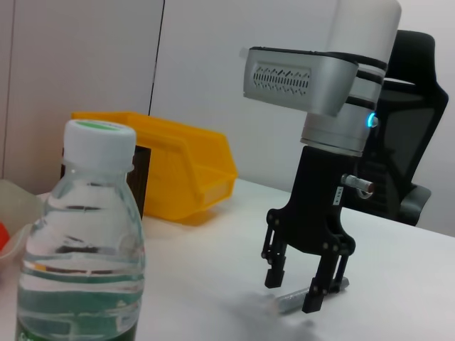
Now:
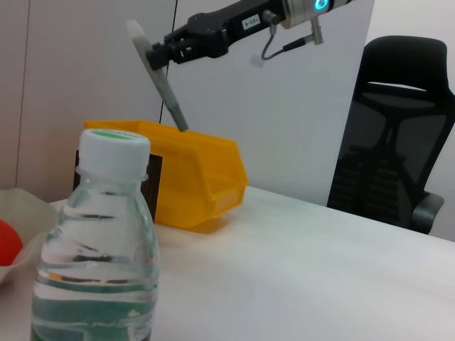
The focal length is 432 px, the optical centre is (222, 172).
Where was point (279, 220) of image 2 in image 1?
hidden
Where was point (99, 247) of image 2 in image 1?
[84, 238]
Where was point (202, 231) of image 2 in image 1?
[191, 224]
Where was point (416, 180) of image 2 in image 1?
[404, 172]
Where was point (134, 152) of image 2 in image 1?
[119, 143]
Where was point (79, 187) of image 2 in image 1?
[64, 178]
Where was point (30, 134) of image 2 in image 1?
[16, 125]
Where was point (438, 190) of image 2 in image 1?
[425, 183]
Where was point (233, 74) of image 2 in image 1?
[223, 66]
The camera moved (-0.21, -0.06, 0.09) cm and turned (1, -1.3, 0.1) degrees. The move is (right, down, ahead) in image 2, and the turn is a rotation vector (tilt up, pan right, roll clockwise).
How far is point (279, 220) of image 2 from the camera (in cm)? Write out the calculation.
Same point in image 1: hidden, so can't triangulate
Estimated depth ≈ 71.3 cm
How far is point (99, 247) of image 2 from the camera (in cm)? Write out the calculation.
Same point in image 1: (84, 238)
Lens distortion: small
Corrected for the turn = (84, 238) rotated by (-1, 1.3, -0.1) degrees = (94, 245)
Shift in x = 94 - 99 = -5 px, too small to triangulate
Estimated depth ≈ 19.0 cm
